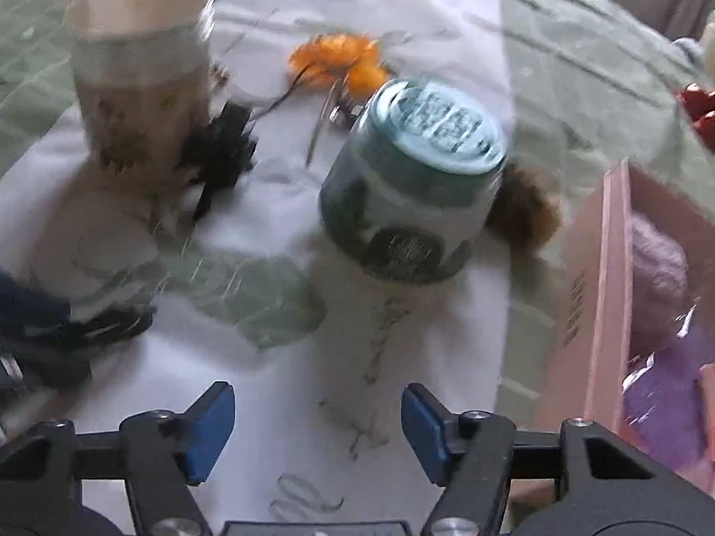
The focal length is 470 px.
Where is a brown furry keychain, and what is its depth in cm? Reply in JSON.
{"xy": [524, 216], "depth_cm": 25.3}
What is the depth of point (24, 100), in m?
0.273
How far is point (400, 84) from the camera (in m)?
0.207
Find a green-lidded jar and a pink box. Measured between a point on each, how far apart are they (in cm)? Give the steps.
Green-lidded jar: at (409, 190), depth ≈ 19.1 cm
Pink box: at (587, 321), depth ≈ 19.5 cm
Offset across the image ≈ 10.6 cm
Depth offset = 19.5 - 19.1 = 0.4 cm
Total distance = √(offset across the image² + depth offset²) = √(10.6² + 0.4²) = 10.6 cm
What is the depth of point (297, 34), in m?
0.373
